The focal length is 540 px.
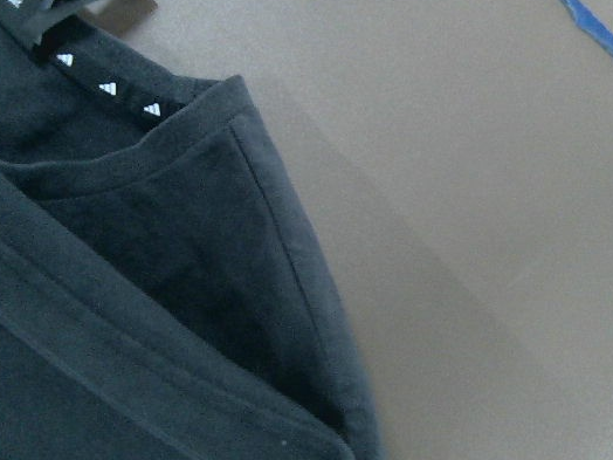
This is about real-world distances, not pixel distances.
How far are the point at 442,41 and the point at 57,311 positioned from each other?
0.600ft

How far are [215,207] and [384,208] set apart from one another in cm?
6.8

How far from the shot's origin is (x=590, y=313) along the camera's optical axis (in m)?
0.215

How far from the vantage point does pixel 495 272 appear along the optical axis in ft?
0.712

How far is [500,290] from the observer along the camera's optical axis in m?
0.216

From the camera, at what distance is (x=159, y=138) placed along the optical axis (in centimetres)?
20.1

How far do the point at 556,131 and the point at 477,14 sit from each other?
60 millimetres

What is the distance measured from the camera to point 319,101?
0.737 ft

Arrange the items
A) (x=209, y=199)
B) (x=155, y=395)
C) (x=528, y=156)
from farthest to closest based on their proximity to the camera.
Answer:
(x=528, y=156)
(x=209, y=199)
(x=155, y=395)

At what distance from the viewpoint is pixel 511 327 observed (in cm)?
21.4

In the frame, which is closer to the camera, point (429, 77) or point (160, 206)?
point (160, 206)

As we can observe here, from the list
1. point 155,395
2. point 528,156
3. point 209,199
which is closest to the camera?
point 155,395

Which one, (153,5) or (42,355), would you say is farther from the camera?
(153,5)

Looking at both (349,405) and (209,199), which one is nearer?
(349,405)

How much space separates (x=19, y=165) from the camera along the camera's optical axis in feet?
0.681

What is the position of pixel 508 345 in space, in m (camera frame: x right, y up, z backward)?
(0.079, -0.045, -0.213)

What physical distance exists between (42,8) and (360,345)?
0.187 meters

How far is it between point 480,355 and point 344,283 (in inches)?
2.33

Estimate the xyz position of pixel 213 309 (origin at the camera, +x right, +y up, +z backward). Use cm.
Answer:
(-3.5, -3.0, -20.1)

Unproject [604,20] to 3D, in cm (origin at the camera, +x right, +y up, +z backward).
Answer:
(12.9, 9.1, -23.2)

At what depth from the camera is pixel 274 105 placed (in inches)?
8.82

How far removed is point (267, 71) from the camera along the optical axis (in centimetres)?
22.6

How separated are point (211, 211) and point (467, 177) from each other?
105mm
